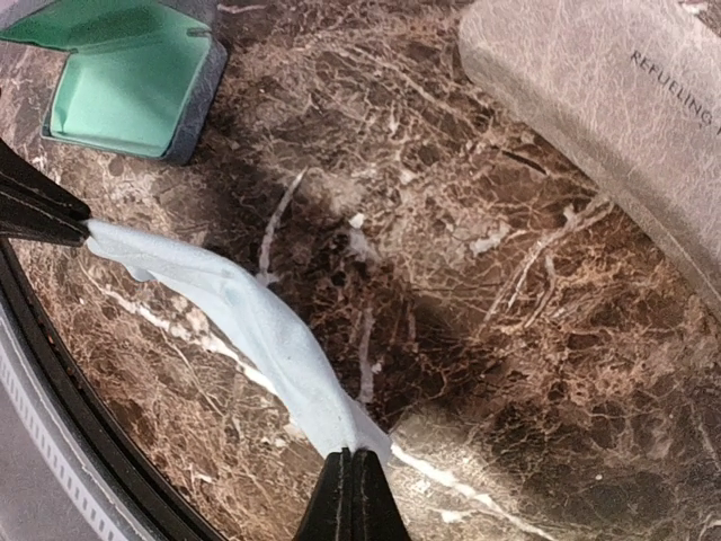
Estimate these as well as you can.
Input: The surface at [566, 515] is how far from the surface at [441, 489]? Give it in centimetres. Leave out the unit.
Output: 5.3
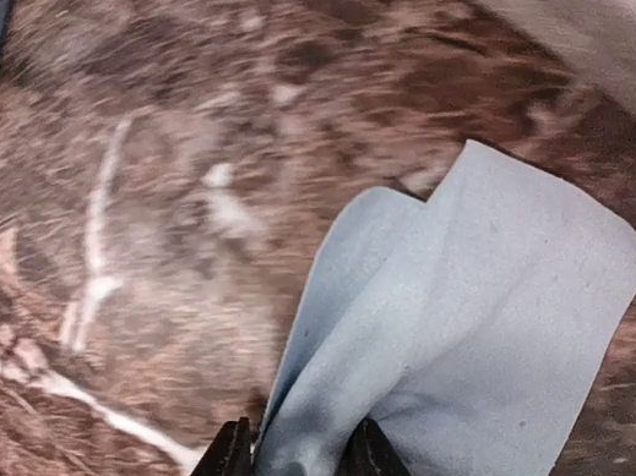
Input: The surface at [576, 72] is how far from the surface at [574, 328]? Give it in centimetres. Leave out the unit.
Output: 6.1
